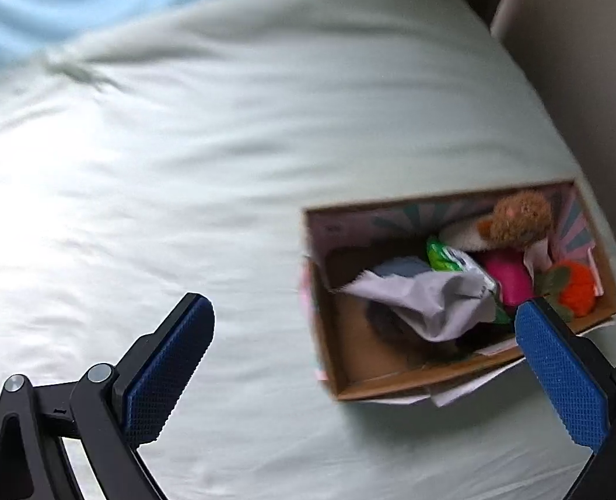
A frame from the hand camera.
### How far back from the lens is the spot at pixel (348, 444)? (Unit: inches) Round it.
13 in

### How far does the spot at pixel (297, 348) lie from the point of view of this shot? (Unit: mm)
359 mm

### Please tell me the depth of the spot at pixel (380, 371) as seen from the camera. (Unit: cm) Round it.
35 cm

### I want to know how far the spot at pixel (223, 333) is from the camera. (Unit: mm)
364 mm

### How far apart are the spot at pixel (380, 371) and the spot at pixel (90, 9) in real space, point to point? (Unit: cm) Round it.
99 cm

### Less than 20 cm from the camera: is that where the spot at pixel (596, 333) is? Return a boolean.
false

